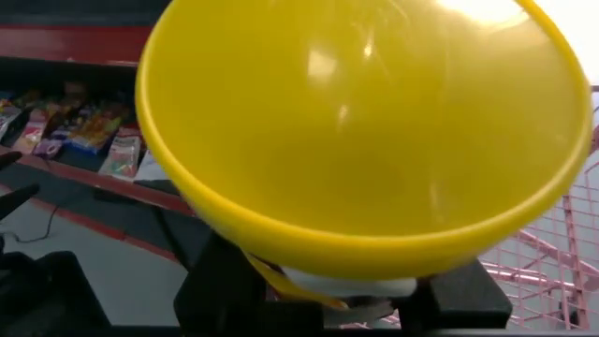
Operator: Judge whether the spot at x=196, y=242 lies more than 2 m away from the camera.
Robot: No.
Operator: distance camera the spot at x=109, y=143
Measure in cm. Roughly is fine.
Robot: 85 cm.
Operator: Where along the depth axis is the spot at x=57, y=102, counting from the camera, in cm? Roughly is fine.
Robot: 104 cm.
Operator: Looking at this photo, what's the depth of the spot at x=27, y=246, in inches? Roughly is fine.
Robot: 52 in.
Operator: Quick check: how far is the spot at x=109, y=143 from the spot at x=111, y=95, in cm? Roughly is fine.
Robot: 21 cm.
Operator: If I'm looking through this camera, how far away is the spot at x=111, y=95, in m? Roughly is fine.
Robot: 0.97 m.
